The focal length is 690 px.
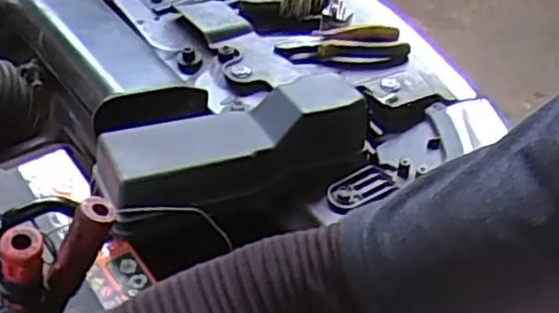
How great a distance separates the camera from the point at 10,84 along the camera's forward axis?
64.9 cm

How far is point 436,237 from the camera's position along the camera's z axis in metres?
0.310

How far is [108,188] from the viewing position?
52.1 centimetres

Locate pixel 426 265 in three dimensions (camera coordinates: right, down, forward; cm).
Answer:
(6.6, 4.9, 31.0)

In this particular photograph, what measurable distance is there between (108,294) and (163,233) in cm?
5.9

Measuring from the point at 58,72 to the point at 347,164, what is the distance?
0.949 feet

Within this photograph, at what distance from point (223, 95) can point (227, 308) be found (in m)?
0.375

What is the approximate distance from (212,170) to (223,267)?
18.4 centimetres

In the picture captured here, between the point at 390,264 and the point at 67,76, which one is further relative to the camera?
the point at 67,76

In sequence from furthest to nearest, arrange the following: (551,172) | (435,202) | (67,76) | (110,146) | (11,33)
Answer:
(11,33) > (67,76) > (110,146) > (435,202) > (551,172)

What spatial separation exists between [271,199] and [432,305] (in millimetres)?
263

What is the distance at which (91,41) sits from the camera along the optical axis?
64.4 centimetres

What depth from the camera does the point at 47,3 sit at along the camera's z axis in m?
0.688

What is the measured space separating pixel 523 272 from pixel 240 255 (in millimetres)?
138

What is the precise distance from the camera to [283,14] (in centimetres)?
79.1

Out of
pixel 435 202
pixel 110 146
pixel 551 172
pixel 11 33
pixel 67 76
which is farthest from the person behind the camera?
pixel 11 33

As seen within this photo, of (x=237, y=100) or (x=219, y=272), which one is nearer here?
(x=219, y=272)

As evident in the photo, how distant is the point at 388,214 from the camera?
332mm

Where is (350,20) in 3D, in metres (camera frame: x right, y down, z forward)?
(0.081, -0.155, 0.783)

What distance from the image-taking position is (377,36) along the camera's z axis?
0.774 metres

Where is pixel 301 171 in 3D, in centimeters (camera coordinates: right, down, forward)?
(1.8, 1.2, 56.5)

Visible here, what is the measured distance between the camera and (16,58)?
69.1 centimetres

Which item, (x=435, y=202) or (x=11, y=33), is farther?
(x=11, y=33)
